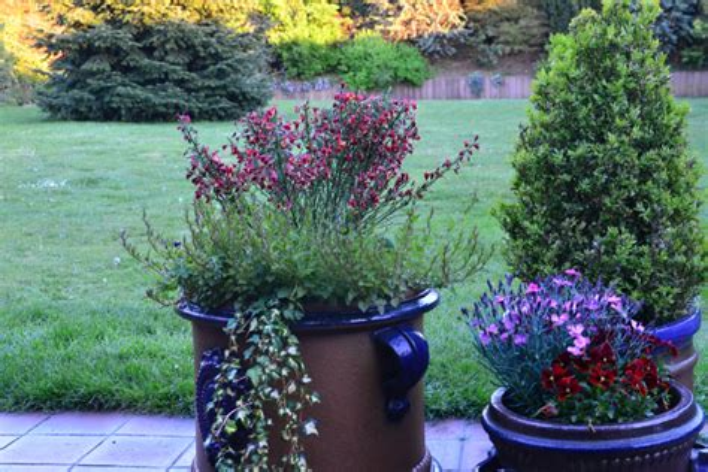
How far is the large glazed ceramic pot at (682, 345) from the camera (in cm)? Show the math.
Endpoints: (697, 308), (689, 389)
Real size ≈ 26.7 cm
Apparent size = √((697 − 689)² + (389 − 308)²) = 81 px
Focal length ≈ 910 px
Distance from the camera = focal length × real size / apparent size = 910 × 26.7 / 81 = 300.0 cm
